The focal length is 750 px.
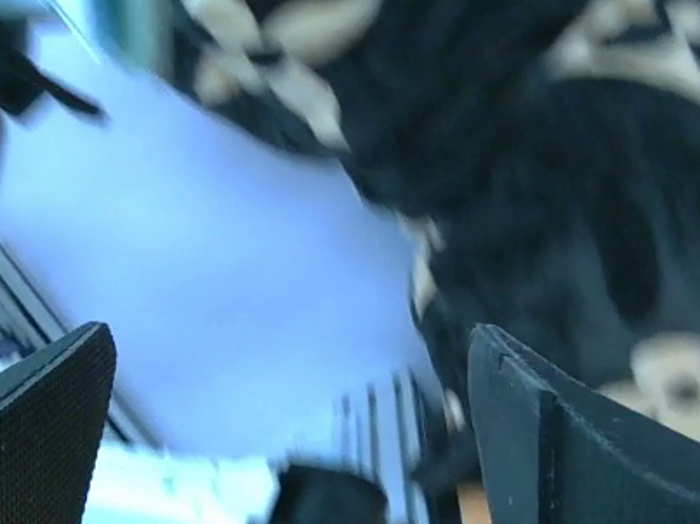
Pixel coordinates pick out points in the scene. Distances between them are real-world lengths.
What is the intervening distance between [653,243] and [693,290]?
41mm

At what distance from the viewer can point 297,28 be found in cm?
45.2

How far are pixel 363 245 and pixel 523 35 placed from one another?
330 millimetres

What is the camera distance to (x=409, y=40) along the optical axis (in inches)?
16.91

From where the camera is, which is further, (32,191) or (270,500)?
(32,191)

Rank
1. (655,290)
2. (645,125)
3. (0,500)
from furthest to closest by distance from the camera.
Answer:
(655,290), (645,125), (0,500)

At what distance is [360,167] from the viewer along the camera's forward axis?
1.756 ft

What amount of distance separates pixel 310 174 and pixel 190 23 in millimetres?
227

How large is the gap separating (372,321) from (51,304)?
0.33 meters

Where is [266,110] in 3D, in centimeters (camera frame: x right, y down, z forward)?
(-6.0, -11.0, 53.6)

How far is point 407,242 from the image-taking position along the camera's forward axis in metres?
0.72

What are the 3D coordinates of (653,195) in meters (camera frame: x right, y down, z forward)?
(0.178, -0.040, 0.444)

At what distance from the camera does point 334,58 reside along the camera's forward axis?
45.9 cm

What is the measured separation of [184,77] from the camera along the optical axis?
54.1 cm

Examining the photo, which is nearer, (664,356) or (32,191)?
(664,356)

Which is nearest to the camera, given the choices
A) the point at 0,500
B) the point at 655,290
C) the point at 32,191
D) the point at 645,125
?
the point at 0,500

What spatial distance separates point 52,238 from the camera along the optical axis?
2.355 feet

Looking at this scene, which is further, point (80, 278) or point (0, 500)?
point (80, 278)

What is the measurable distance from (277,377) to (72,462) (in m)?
0.67

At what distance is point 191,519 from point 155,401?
1.219 ft

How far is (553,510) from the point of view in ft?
0.33

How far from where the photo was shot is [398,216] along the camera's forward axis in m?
0.54

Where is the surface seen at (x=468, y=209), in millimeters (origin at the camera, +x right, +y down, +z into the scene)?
(75, -34, 482)
